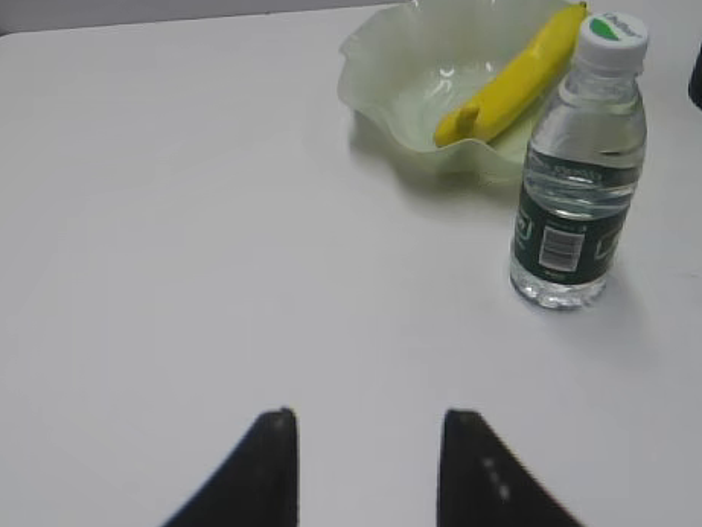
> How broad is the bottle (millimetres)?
55 millimetres
